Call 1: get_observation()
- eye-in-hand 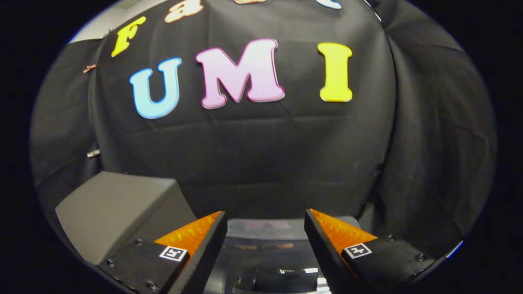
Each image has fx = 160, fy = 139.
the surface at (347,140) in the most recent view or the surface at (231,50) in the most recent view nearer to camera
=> The surface at (231,50) in the most recent view
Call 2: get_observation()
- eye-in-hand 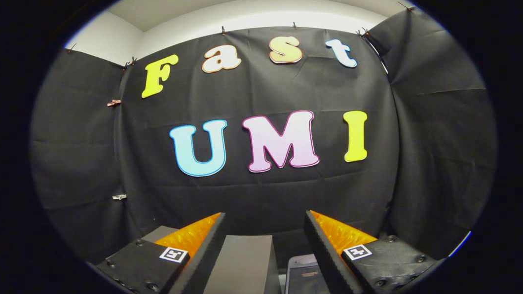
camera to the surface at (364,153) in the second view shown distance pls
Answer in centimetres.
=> 78.9 centimeters
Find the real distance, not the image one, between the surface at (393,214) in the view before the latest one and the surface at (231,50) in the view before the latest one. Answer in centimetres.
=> 122.0 centimeters
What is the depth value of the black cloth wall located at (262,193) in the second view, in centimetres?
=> 80.0 centimeters
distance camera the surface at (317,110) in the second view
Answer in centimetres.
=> 80.7 centimeters
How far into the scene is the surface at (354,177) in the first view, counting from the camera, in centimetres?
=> 75.1 centimeters
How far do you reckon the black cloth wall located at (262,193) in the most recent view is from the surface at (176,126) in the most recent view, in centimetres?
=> 63.9 centimeters
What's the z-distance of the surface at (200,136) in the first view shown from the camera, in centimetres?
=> 71.7 centimeters
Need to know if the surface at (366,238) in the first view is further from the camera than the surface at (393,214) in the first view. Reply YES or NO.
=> NO
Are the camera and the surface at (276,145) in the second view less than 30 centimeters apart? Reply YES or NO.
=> NO
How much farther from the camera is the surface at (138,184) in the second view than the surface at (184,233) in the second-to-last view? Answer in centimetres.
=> 73.3 centimeters
